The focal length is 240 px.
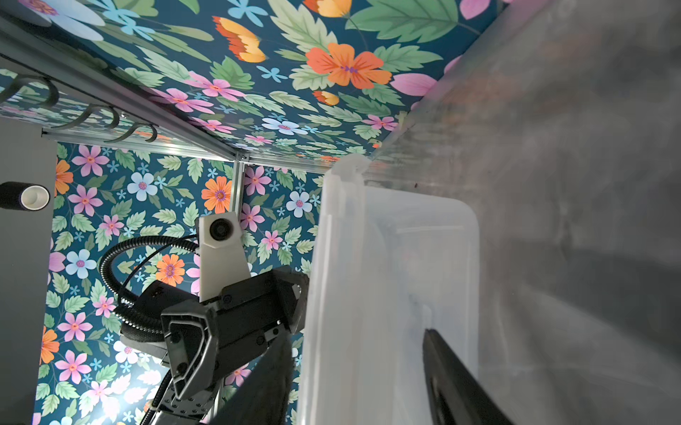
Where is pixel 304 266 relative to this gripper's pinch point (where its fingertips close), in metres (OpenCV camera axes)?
(-0.163, 0.147, 0.752)

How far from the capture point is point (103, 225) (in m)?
0.764

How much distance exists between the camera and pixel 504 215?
4.13 inches

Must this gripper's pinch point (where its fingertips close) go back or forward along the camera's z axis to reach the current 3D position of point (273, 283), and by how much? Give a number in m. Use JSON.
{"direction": "forward", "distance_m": 0.151}

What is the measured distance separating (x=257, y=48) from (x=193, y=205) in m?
0.738

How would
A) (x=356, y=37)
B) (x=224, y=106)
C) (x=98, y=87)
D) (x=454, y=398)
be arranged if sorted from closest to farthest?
(x=454, y=398), (x=356, y=37), (x=98, y=87), (x=224, y=106)

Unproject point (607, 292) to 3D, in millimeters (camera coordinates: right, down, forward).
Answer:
(70, 22, 65)

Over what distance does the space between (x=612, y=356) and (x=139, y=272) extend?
3.513ft

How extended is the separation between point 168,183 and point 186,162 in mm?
85

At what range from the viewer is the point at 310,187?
83.8 centimetres

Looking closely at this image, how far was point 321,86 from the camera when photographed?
0.280m

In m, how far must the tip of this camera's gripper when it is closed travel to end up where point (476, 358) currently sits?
0.063

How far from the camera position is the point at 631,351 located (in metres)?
0.059

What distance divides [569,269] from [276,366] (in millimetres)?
100

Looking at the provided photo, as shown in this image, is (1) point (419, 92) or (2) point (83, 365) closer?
(1) point (419, 92)

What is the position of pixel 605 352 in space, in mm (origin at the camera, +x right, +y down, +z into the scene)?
(68, 37, 64)

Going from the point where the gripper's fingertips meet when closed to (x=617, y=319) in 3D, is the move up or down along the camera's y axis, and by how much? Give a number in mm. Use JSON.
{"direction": "up", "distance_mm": 23}

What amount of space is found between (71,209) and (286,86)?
936 mm

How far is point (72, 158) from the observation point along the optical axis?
29.46 inches

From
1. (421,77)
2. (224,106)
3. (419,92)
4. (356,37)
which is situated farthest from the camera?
(224,106)

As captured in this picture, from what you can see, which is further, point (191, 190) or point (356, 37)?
point (191, 190)

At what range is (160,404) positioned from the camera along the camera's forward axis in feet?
0.864

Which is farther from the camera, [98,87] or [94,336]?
[94,336]

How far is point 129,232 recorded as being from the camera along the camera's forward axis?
0.775m

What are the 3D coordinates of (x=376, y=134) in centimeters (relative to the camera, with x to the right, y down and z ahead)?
(4.5, -11.8, 41.5)

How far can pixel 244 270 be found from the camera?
0.248 metres

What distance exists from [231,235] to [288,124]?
0.852 feet
